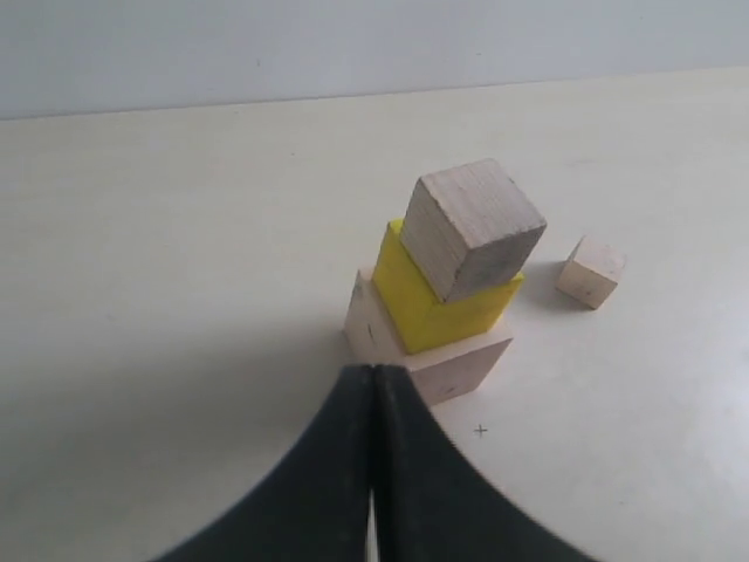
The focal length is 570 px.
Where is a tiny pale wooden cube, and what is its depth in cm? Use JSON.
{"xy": [593, 266], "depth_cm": 48.0}
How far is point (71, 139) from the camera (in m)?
0.523
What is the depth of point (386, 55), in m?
0.605
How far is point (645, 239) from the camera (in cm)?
56.9
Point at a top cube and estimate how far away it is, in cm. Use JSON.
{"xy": [472, 231], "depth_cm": 27.6}
